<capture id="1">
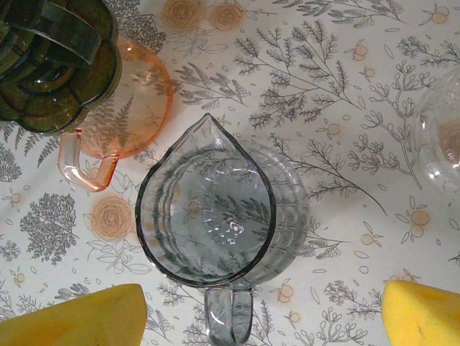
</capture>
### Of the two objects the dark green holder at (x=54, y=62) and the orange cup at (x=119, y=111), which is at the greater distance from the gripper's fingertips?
The orange cup.

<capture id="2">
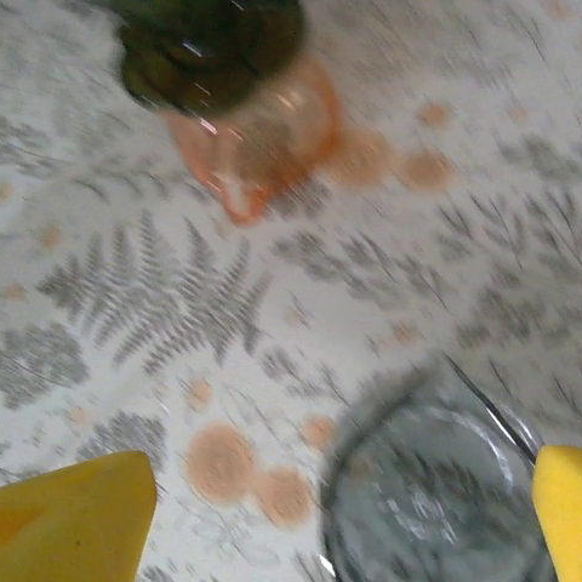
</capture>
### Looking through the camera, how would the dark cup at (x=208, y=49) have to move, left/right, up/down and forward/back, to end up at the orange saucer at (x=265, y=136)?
Right: 1 inch, down: 1 inch and forward: 2 inches.

